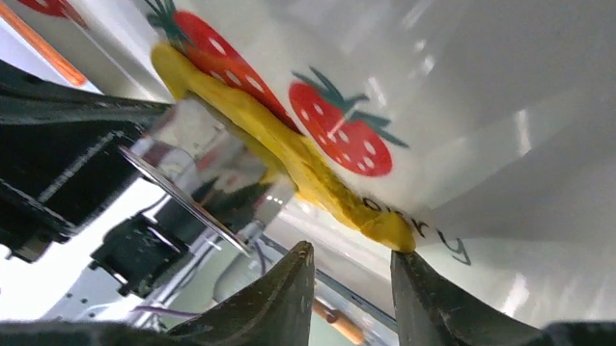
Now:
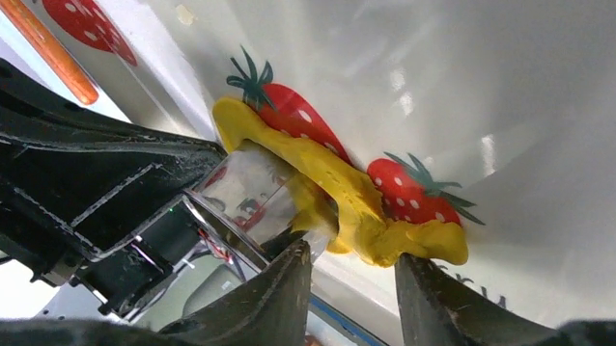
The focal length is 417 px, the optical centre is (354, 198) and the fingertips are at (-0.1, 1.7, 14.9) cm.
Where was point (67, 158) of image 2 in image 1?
[24, 131]
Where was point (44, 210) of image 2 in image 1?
[9, 186]
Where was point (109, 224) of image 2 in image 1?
[85, 199]
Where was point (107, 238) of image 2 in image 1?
[79, 212]
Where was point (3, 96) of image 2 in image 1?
out of view
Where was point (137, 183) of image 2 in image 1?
[102, 154]
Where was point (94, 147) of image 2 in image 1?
[47, 118]
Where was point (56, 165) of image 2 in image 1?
[16, 139]
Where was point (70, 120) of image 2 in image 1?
[24, 92]
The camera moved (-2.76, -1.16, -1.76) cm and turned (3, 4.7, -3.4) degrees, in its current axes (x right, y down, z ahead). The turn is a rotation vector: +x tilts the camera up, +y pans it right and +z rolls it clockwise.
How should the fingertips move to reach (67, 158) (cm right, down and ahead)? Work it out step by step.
Match in image 1: (24, 131)
Lens distortion: small
With the camera's turn undone = (24, 131) rotated by (-3, -4.7, 3.4) degrees = (-28, 128)
Shift in x = -28 - 67 = -95 px
Pixels from centre = -28 - 354 = -382 px
Depth = (focal length * move right - pixels from centre * move ahead) / shift = (417 * (-2.76) - (-382) * (-1.76)) / (-95) = (-1150.92 - 672.32) / (-95) = -1823.24 / (-95) = 19.2 cm
Right of the camera ≈ -13.4 cm
Down from the camera ≈ -1.9 cm
From the fingertips = (right, down, depth) - fingertips = (-13.4, -1.9, 19.2) - (-0.1, 1.7, 14.9) = (-13.3, -3.6, 4.3) cm
Is that point where the fingertips would close? no
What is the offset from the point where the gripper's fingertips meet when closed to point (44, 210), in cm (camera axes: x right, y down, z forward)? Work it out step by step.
Match in image 1: (9, 186)
Lens distortion: small
With the camera's turn undone = (9, 186) rotated by (-3, -4.7, 3.4) degrees = (-52, 185)
Shift in x = -52 - 44 = -96 px
Pixels from centre = -52 - 354 = -406 px
Depth = (focal length * move right - pixels from centre * move ahead) / shift = (417 * (-2.76) - (-406) * (-1.76)) / (-96) = (-1150.92 - 714.56) / (-96) = -1865.48 / (-96) = 19.4 cm
Right of the camera ≈ -14.6 cm
Down from the camera ≈ 0.6 cm
From the fingertips = (right, down, depth) - fingertips = (-14.6, 0.6, 19.4) - (-0.1, 1.7, 14.9) = (-14.5, -1.1, 4.5) cm
Is that point where the fingertips would close? no
